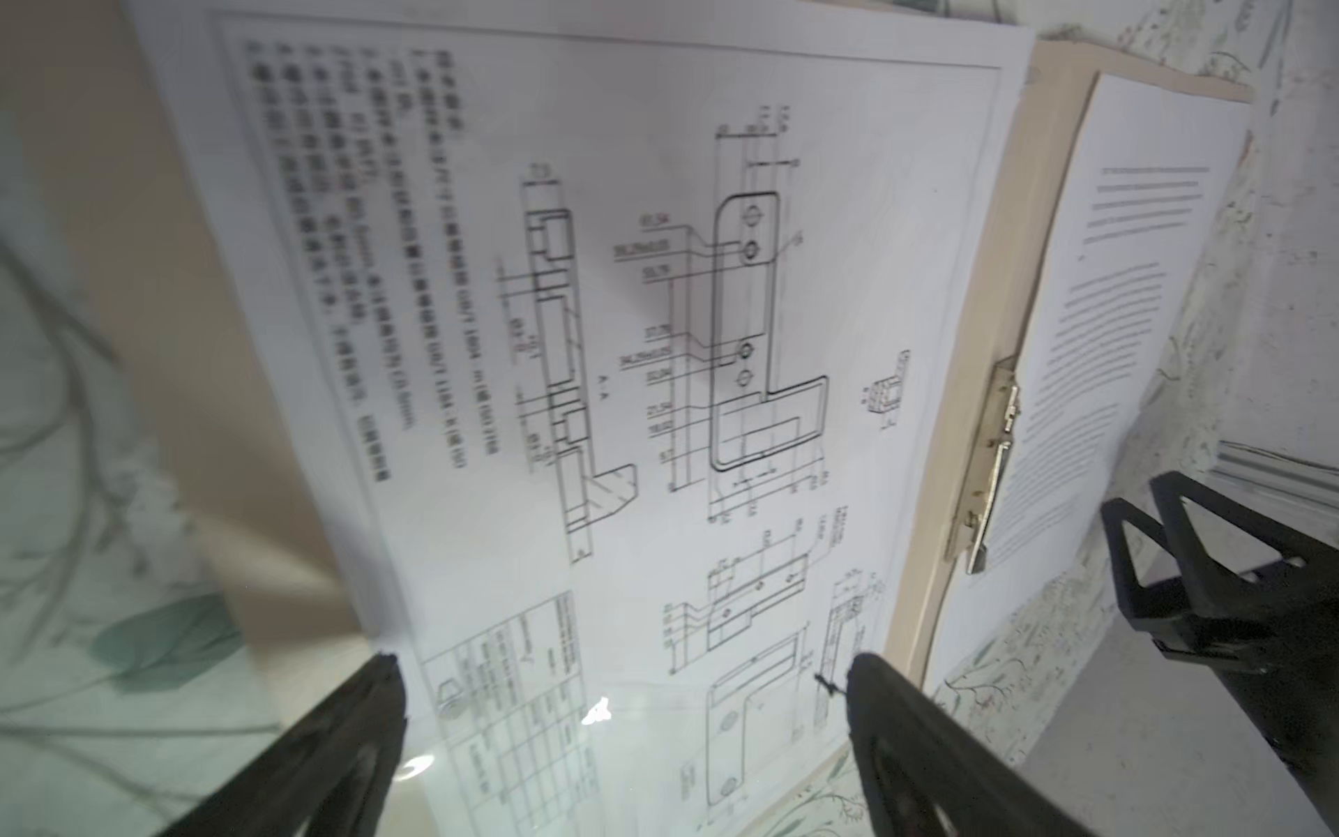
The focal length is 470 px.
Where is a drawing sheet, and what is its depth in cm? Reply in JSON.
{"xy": [1155, 158], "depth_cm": 21.3}
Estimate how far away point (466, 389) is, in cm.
9.4
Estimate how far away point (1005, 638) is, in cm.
36.5
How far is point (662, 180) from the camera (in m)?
0.10
